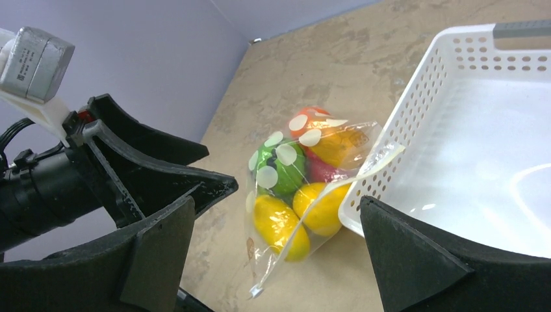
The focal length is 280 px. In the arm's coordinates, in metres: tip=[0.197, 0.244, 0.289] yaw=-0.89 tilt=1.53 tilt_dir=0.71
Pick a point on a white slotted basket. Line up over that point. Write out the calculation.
White slotted basket: pixel (467, 123)
Spot straight below the gripper: (422, 307)
Gap right in the image ≈ 0.130 m
Gap up in the image ≈ 0.206 m
Image right, in the arm's axes = (cos(yaw), sin(yaw)) = (cos(-0.89), sin(-0.89)) = (0.629, -0.777)
Image up, in the arm's axes = (-sin(yaw), cos(yaw)) = (0.777, 0.629)
Move = gap right × image right + gap up × image up = 0.130 × (0.629, -0.777) + 0.206 × (0.777, 0.629) = (0.242, 0.029) m
New position = tip + move = (0.197, 0.244) + (0.242, 0.029) = (0.439, 0.273) m
Length of the move = √(0.242² + 0.029²) = 0.244 m
Lined up before moving (within 0.02 m)? 0.244 ≥ 0.02, so no
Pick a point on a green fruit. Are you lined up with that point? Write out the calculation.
Green fruit: pixel (276, 162)
Spot straight below the gripper: (422, 307)
Gap right in the image ≈ -0.092 m
Gap up in the image ≈ 0.160 m
Image right, in the arm's axes = (cos(yaw), sin(yaw)) = (cos(-0.89), sin(-0.89)) = (0.629, -0.777)
Image up, in the arm's axes = (-sin(yaw), cos(yaw)) = (0.777, 0.629)
Move = gap right × image right + gap up × image up = -0.092 × (0.629, -0.777) + 0.160 × (0.777, 0.629) = (0.066, 0.172) m
New position = tip + move = (0.197, 0.244) + (0.066, 0.172) = (0.263, 0.416) m
Length of the move = √(0.066² + 0.172²) = 0.184 m
Lined up (within 0.02 m)? 0.184 ≥ 0.02, so no
